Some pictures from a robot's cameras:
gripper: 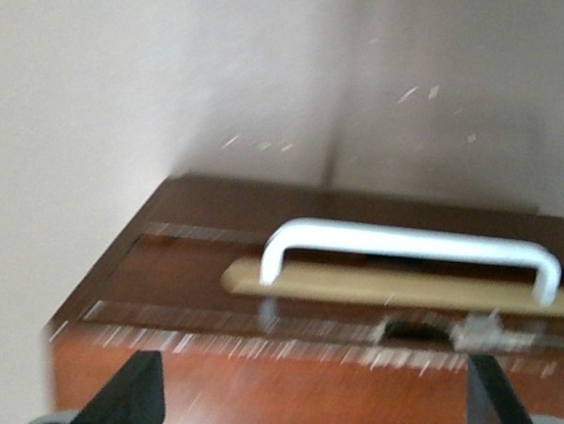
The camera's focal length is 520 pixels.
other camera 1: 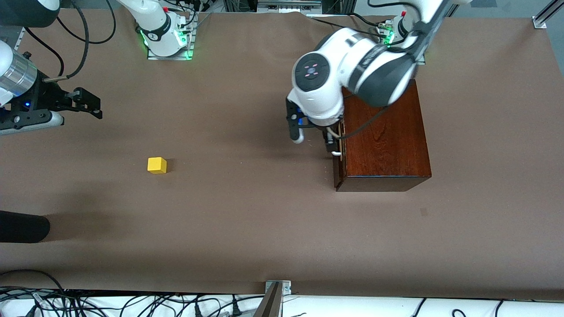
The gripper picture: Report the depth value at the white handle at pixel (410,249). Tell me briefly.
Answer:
26.9 centimeters from the camera.
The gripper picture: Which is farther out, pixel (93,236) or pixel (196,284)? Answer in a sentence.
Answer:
Pixel (93,236) is further.
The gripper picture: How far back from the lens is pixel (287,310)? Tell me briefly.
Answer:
Roughly 26.0 centimeters.
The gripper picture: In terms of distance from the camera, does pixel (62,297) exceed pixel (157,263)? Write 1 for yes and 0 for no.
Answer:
1
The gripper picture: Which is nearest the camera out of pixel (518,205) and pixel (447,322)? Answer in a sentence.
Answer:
Pixel (447,322) is closer to the camera.
